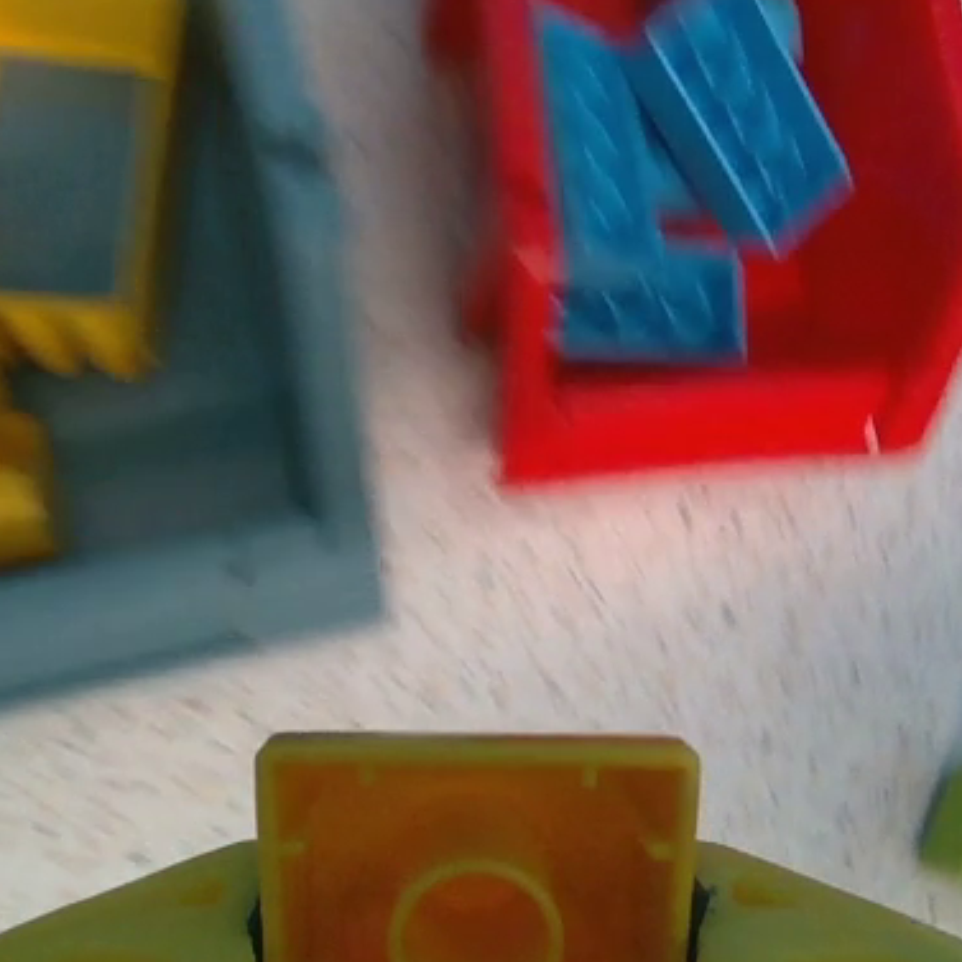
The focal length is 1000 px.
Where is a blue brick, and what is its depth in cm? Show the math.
Pixel: (720, 88)
Edge pixels: (668, 147), (799, 78)
Span in pixels = √((799 - 668)² + (147 - 78)²) = 148 px
Physical span ≈ 3.7 cm
Depth = focal length × physical span / span in pixels = 1000 × 3.7 / 148 = 25.0 cm
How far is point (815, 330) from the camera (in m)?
0.29
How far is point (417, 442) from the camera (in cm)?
27.9
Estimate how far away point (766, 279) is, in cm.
30.0
